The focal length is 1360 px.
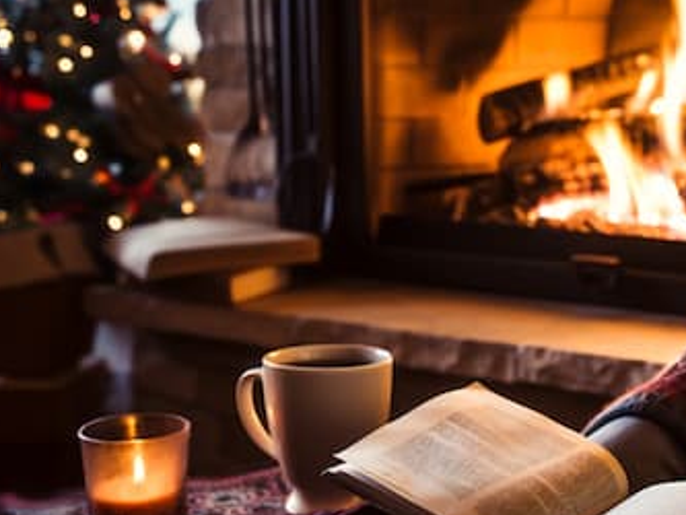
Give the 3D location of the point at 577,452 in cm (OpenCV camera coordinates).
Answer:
(18, 15, 102)

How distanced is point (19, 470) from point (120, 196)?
19.9 inches

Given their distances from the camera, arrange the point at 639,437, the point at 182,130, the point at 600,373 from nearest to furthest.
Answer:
the point at 639,437, the point at 600,373, the point at 182,130

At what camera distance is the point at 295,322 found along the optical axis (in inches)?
72.8

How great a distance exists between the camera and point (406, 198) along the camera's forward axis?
208 cm

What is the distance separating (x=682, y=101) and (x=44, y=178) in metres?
1.11

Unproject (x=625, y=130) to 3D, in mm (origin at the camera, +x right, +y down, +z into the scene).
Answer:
(386, -173, 1871)

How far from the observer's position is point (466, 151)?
2035 millimetres

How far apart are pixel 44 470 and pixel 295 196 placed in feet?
1.97

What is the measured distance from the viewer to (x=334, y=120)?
6.70 ft

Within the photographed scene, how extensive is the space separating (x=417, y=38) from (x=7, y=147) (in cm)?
77

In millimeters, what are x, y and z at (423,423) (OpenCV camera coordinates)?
(59, 123, 1008)

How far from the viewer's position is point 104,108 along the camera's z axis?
2342 millimetres

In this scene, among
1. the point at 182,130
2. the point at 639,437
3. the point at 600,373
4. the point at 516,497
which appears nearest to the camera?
the point at 516,497

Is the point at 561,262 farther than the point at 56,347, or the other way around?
the point at 56,347

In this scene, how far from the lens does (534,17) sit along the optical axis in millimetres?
1983

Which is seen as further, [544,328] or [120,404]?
[120,404]

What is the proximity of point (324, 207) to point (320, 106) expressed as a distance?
0.15 meters

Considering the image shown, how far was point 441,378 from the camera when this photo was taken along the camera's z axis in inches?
69.7

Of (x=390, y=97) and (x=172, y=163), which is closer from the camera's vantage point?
(x=390, y=97)

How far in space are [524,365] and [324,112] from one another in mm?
563

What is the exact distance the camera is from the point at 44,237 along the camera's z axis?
2251 mm

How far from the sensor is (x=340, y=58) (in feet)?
6.64
